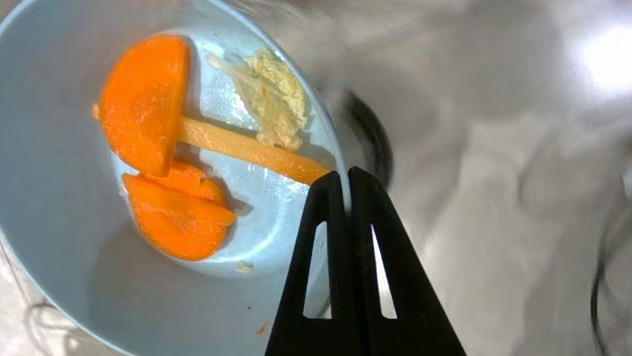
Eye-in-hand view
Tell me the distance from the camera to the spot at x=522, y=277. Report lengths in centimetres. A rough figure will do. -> 55 cm
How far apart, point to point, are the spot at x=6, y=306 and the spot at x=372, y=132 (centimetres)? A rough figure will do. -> 81 cm
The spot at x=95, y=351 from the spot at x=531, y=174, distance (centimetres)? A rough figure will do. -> 80 cm
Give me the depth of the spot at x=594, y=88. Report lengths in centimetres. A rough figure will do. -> 49 cm
